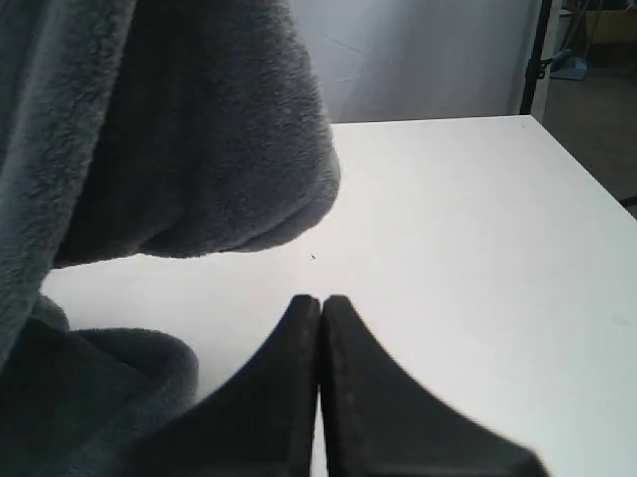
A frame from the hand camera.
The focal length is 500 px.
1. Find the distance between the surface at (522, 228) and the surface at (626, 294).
Measured in 3D, the distance from the surface at (522, 228) to the surface at (626, 294) is 10.7 cm.
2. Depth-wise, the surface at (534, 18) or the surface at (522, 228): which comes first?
Depth-wise, of the surface at (534, 18) and the surface at (522, 228), the nearer is the surface at (522, 228).
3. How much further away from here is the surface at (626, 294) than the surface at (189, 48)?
Along the optical axis, the surface at (626, 294) is offset behind the surface at (189, 48) by 29.1 cm.
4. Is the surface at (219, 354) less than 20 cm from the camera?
No.
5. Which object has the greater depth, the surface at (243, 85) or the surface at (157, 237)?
Comparing how far the surface at (243, 85) and the surface at (157, 237) are from the camera, the farther is the surface at (157, 237).
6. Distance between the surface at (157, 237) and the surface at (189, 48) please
The distance separating the surface at (157, 237) and the surface at (189, 48) is roughly 6.3 cm.
